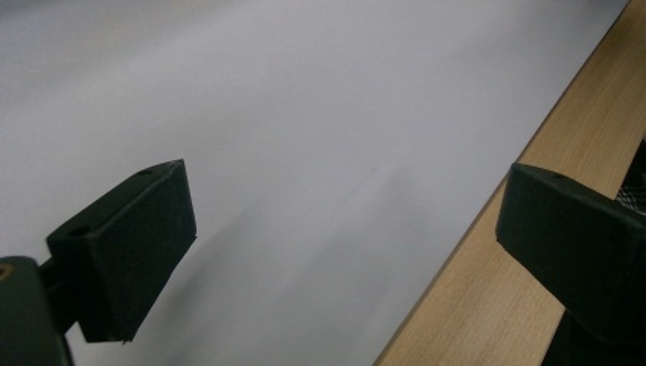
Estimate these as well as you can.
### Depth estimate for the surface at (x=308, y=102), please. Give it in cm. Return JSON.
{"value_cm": 15.6}

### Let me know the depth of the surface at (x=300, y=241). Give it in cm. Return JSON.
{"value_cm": 12.3}

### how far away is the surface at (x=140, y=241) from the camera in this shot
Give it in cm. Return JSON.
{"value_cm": 6.9}

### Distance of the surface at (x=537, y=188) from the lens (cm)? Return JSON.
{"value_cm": 8.0}

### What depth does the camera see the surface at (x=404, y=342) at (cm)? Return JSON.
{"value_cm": 12.2}

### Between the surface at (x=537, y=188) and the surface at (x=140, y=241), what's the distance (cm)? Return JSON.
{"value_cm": 9.2}

